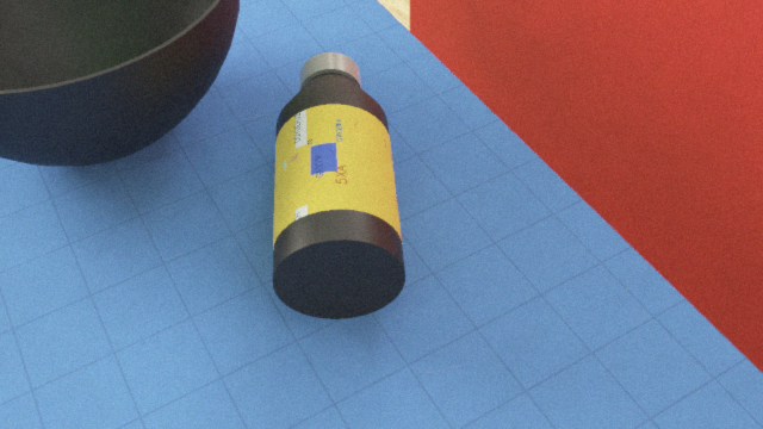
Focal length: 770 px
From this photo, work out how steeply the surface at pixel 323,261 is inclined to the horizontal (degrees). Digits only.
90
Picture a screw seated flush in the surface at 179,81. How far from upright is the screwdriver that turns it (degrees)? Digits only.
78
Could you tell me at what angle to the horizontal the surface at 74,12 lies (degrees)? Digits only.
53
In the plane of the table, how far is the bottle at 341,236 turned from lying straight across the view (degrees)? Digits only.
86
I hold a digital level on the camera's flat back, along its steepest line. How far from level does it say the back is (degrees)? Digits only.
41
